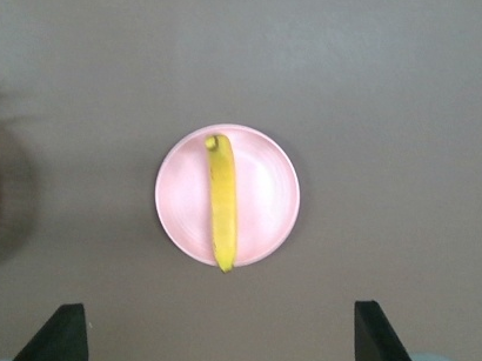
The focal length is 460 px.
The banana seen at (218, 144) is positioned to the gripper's left.
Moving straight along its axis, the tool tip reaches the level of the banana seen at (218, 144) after 434 mm.
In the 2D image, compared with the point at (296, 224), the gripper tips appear lower.
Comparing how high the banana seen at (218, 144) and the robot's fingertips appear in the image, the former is higher.
